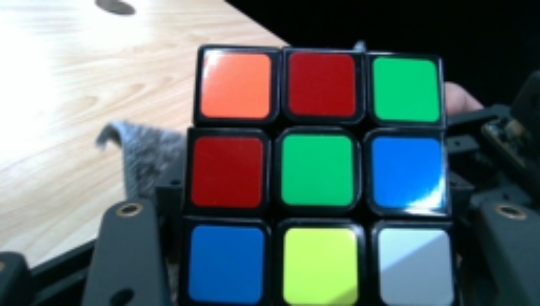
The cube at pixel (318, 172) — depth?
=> 7 centimetres
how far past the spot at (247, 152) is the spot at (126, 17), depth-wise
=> 30 centimetres
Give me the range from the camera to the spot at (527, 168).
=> 13 centimetres
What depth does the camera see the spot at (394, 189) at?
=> 7 centimetres
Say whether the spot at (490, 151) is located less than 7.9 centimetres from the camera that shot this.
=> no
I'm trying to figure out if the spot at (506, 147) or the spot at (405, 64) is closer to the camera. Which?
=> the spot at (405, 64)
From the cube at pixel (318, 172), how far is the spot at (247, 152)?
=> 2 centimetres
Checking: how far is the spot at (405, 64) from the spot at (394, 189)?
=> 3 centimetres
